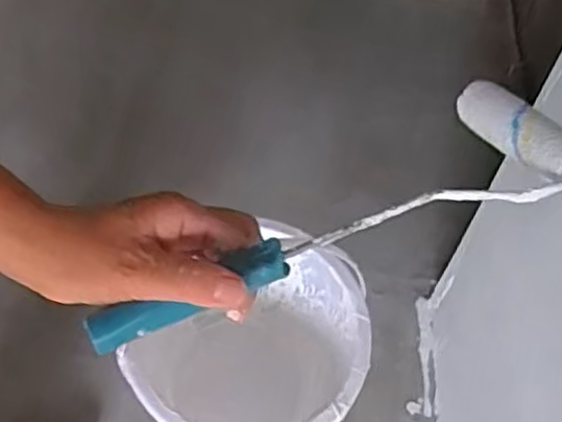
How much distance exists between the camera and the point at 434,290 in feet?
4.07

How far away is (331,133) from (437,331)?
1.697 feet

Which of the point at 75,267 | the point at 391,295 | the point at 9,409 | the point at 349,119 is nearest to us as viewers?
the point at 75,267

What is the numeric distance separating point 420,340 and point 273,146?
0.58 metres

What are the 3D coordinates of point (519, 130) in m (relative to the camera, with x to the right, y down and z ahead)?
(0.140, -0.048, 0.429)

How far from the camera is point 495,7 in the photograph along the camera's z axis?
1.60 meters

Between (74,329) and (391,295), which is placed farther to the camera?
(391,295)

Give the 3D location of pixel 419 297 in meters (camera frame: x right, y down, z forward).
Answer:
(0.244, 0.152, 1.275)

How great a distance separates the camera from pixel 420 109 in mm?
1469

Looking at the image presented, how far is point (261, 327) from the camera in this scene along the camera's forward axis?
621 millimetres

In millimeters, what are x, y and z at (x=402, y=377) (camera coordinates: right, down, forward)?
(201, 275, 1193)

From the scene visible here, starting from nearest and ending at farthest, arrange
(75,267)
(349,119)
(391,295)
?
1. (75,267)
2. (391,295)
3. (349,119)

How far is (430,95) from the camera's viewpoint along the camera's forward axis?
1466 mm

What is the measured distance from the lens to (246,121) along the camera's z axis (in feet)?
5.55

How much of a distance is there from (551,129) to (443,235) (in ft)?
3.01

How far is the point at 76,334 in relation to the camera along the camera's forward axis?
3.750 feet

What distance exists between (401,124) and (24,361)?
862 mm

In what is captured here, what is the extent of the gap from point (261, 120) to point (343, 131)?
0.21m

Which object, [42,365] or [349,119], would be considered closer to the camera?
[42,365]

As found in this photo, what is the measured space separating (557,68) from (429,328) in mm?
528

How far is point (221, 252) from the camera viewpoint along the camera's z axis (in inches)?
15.38

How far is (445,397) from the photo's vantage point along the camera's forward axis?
1.15 meters

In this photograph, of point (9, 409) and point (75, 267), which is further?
point (9, 409)
